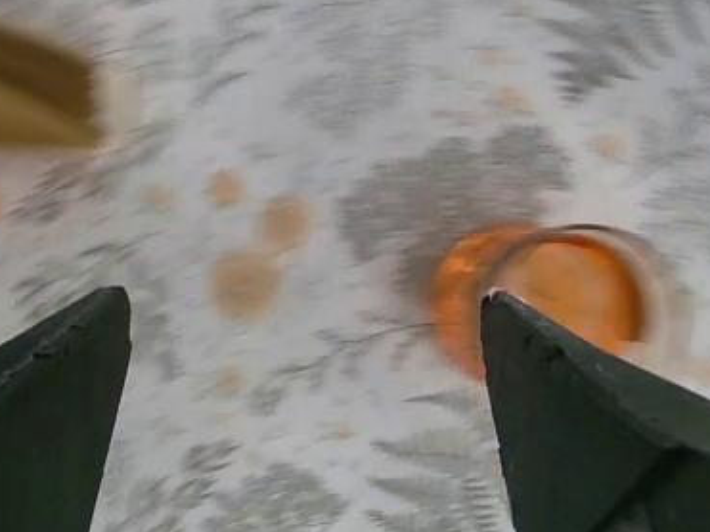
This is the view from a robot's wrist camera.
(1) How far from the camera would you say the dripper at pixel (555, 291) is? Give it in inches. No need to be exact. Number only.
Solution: 16
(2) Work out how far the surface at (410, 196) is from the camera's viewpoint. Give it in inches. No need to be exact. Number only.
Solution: 16
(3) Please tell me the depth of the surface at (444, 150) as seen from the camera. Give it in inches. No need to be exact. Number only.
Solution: 16
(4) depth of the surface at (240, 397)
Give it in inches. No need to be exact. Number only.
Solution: 16
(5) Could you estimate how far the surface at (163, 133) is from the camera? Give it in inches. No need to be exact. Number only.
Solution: 16
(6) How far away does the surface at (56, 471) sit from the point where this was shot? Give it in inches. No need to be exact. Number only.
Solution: 4
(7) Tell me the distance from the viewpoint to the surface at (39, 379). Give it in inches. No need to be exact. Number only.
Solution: 4
